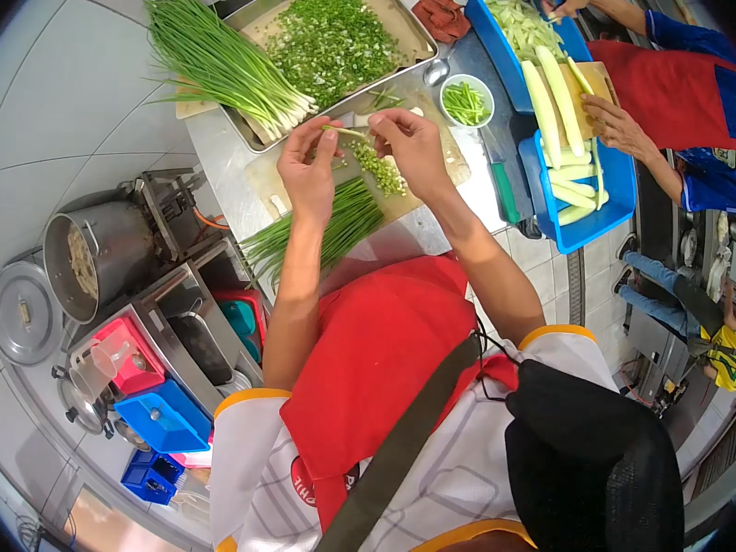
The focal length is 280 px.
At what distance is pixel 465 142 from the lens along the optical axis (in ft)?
1.487

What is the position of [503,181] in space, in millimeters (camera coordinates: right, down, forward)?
(258, -181, 475)

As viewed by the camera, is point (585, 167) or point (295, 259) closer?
point (295, 259)

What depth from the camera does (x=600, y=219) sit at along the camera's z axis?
1.589ft

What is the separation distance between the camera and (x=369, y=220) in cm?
47.7

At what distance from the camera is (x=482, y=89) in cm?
38.2

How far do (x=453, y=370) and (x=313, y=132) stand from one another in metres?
0.320

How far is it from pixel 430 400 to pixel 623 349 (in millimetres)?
3054

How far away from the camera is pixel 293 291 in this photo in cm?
34.3

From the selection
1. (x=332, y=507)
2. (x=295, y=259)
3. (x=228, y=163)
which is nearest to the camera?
(x=332, y=507)

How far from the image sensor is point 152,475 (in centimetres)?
59.6

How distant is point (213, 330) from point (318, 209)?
78.1 cm

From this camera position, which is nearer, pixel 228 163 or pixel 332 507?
pixel 332 507

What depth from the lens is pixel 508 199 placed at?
1.581ft

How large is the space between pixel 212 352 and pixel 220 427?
0.739m

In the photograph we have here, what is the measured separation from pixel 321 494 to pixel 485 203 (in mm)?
517

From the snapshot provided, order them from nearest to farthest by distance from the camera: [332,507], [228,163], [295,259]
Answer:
[332,507]
[295,259]
[228,163]

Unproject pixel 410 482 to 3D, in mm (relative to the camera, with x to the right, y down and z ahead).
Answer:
(31, 146, 159)

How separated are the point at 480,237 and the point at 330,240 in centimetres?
25.2

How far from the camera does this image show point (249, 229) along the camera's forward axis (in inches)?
19.42

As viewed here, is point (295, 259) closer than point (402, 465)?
No

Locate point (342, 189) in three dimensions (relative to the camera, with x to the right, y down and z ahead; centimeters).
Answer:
(-4.1, -14.3, 45.0)

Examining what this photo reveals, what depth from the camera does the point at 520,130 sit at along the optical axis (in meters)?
0.450
